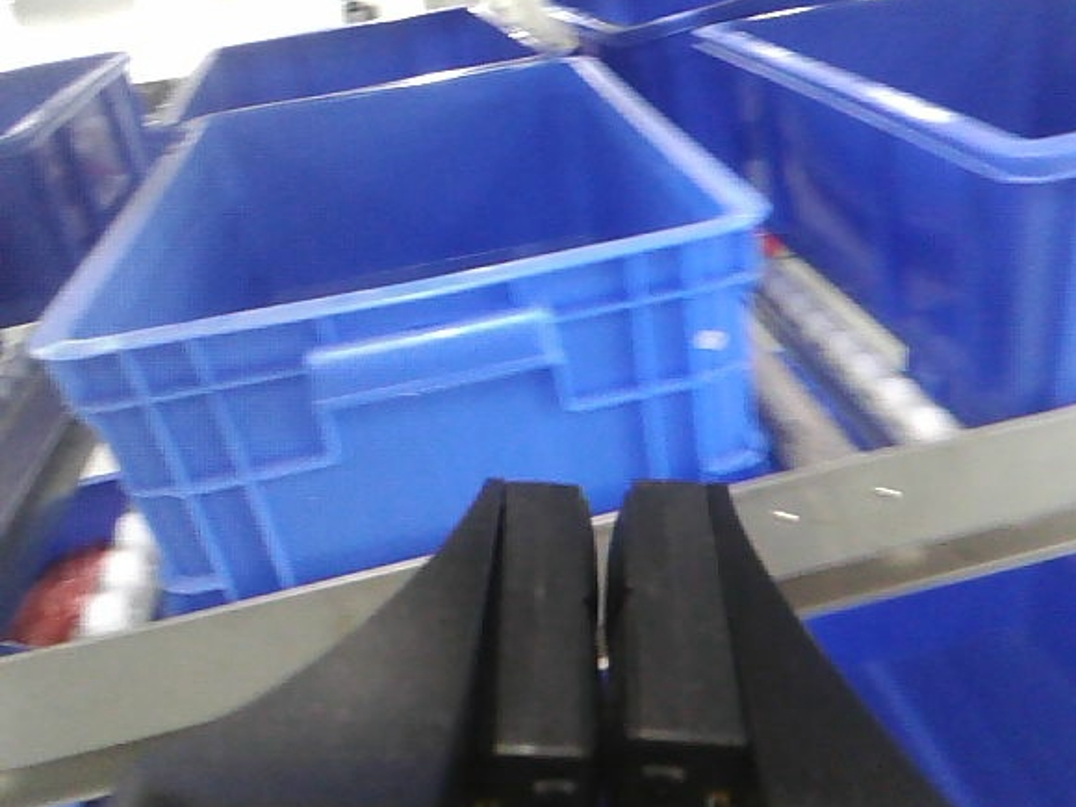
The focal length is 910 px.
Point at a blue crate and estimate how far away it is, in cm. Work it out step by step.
Position in the image: (364, 303)
Edge pixels: (66, 395), (754, 229)
Span in the image = sqrt((754 - 66)**2 + (395 - 229)**2) = 708 px
Real span ~ 31.3 cm
Distance = focal length * real span / span in the image = 910 * 31.3 / 708 = 40.2 cm
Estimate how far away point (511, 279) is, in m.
0.395
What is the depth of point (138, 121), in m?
1.119
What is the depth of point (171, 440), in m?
0.408
